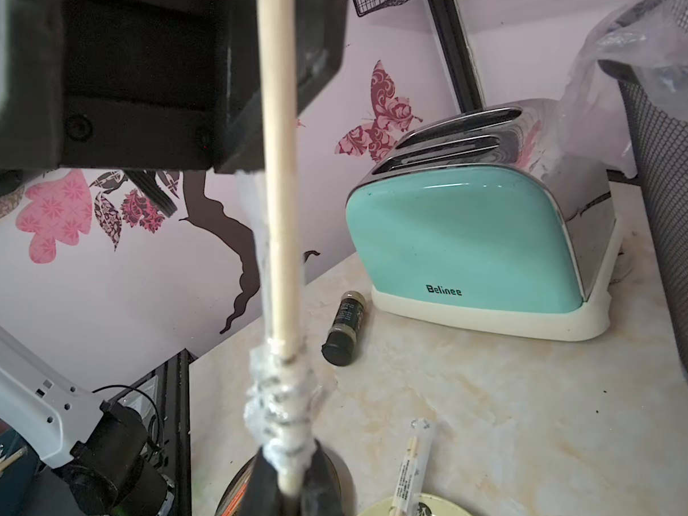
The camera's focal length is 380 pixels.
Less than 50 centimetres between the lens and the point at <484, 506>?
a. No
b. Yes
b.
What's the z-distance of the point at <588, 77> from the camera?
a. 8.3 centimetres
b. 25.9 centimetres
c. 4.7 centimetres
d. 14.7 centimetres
b.
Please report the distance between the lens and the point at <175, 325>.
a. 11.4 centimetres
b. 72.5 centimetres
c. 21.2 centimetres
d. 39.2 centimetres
b.
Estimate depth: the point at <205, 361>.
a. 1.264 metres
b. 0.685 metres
b.
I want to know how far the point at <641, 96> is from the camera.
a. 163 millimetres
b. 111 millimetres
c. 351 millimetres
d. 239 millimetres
d.
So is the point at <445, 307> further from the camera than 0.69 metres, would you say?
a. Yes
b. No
b.
